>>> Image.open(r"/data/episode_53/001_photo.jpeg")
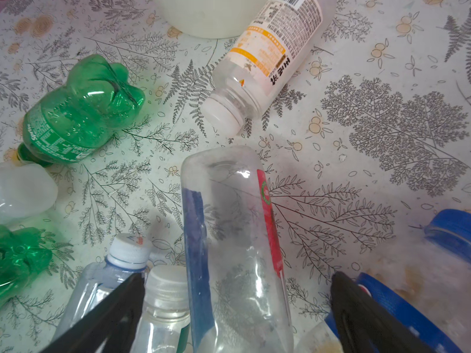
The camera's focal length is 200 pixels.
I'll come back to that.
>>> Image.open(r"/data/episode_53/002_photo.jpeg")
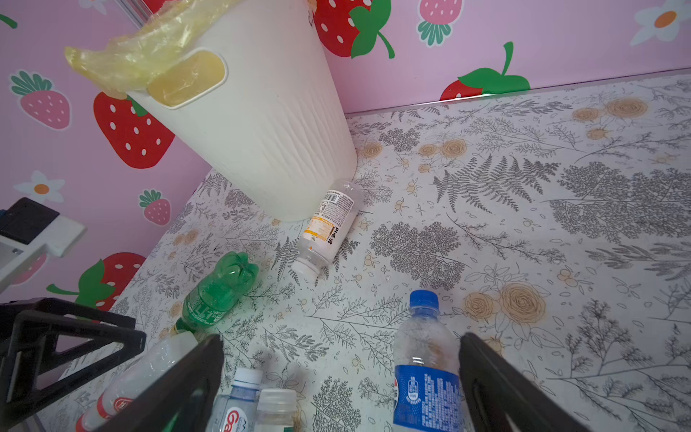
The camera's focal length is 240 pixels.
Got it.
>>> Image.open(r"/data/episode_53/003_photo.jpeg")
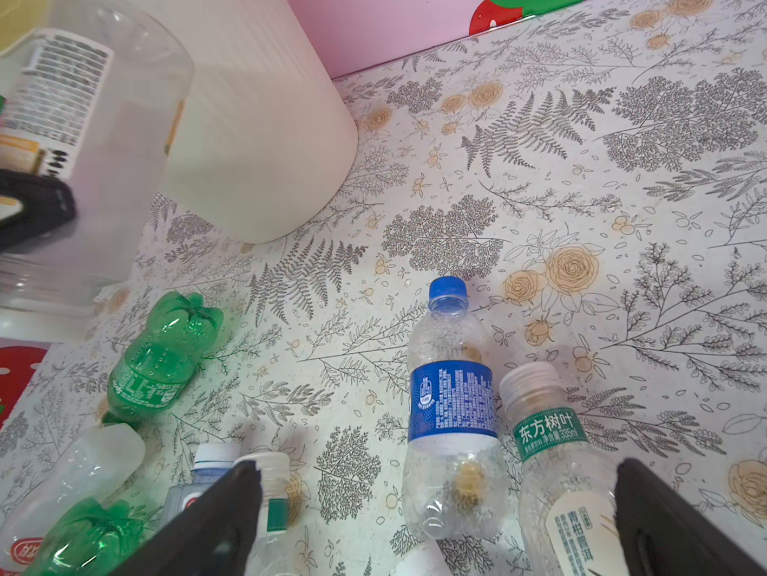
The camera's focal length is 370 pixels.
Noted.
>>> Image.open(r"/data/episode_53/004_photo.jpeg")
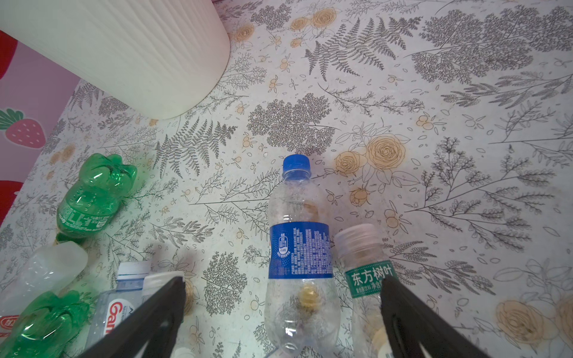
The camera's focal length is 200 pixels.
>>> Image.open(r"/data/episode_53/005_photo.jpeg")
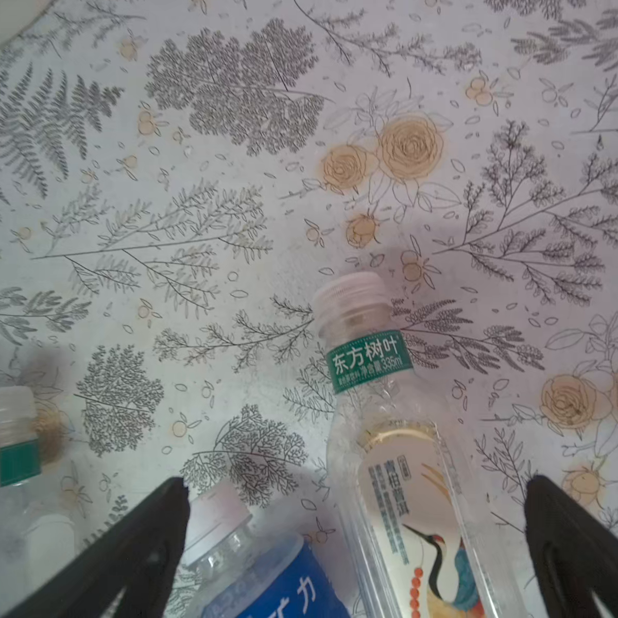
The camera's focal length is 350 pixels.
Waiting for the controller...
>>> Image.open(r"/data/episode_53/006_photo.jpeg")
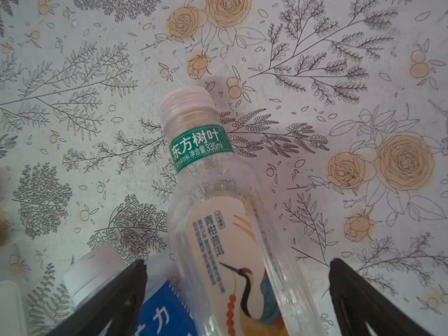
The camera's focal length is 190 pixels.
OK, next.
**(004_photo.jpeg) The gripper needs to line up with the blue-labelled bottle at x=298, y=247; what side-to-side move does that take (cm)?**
right: 1.4 centimeters

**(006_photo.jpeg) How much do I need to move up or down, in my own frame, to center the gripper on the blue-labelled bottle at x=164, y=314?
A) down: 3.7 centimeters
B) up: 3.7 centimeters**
A) down: 3.7 centimeters

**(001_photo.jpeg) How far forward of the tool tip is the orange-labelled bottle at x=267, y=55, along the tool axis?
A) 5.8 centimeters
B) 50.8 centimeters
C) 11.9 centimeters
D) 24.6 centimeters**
C) 11.9 centimeters

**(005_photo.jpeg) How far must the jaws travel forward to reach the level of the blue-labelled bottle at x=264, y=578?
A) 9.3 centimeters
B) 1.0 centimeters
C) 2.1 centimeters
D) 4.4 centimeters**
C) 2.1 centimeters

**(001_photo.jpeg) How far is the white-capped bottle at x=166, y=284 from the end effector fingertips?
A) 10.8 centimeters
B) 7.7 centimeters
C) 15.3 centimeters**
B) 7.7 centimeters

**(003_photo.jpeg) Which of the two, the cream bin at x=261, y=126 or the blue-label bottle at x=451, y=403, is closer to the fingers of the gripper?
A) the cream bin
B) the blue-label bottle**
B) the blue-label bottle

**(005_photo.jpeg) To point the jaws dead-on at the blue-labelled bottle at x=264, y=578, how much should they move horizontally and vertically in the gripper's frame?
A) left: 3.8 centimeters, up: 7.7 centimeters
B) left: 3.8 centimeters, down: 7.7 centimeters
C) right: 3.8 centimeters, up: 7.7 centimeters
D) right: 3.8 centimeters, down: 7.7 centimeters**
B) left: 3.8 centimeters, down: 7.7 centimeters

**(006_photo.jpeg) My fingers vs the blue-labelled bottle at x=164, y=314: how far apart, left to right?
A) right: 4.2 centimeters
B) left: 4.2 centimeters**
B) left: 4.2 centimeters

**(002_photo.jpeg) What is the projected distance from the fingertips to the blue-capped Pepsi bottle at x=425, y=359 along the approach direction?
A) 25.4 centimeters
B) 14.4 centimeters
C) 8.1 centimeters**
C) 8.1 centimeters

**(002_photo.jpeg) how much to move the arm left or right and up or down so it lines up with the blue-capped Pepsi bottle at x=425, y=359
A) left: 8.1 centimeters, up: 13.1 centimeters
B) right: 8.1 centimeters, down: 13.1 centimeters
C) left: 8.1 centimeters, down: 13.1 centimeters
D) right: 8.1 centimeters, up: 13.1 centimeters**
B) right: 8.1 centimeters, down: 13.1 centimeters

